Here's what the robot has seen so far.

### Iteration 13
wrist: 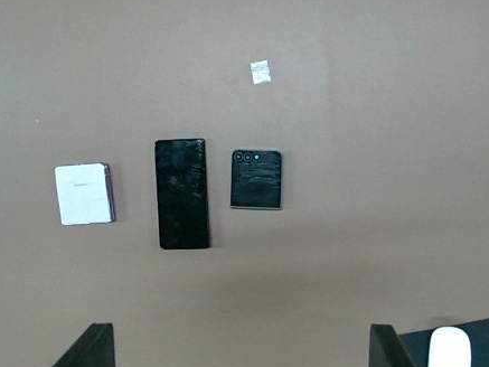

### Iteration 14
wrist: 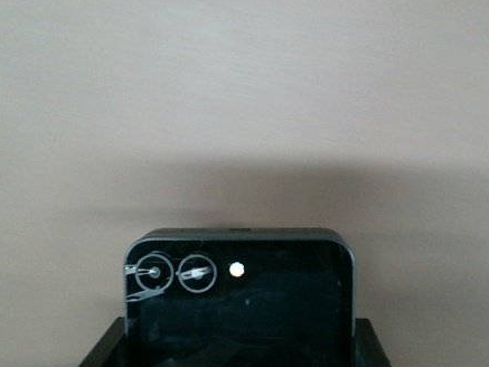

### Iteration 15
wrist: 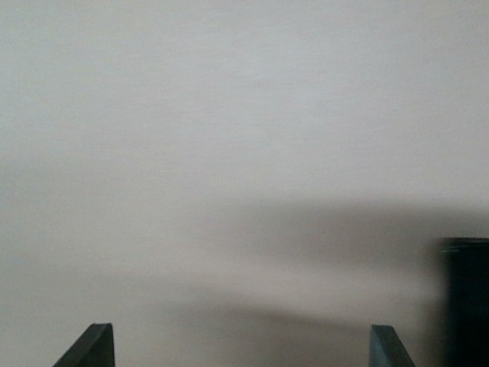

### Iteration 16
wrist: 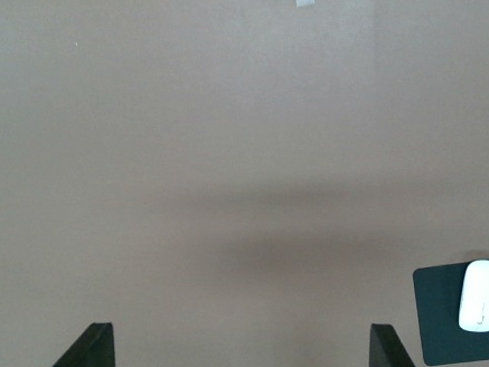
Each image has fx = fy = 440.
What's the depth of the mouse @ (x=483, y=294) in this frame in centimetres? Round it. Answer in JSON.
{"estimate_cm": 61}
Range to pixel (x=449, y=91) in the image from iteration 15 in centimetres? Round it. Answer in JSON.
{"estimate_cm": 21}
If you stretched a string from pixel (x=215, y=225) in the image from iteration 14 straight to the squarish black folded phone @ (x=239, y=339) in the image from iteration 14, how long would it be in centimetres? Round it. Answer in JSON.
{"estimate_cm": 7}
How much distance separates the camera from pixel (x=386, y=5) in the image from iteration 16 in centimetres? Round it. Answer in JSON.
{"estimate_cm": 55}
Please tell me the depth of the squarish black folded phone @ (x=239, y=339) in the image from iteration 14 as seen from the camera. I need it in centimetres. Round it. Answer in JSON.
{"estimate_cm": 13}
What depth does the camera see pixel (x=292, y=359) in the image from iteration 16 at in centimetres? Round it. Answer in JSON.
{"estimate_cm": 69}
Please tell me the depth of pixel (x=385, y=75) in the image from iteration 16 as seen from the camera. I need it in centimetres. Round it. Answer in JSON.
{"estimate_cm": 57}
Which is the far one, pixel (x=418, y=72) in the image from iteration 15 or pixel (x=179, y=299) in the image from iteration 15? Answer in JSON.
{"estimate": "pixel (x=179, y=299) in the image from iteration 15"}
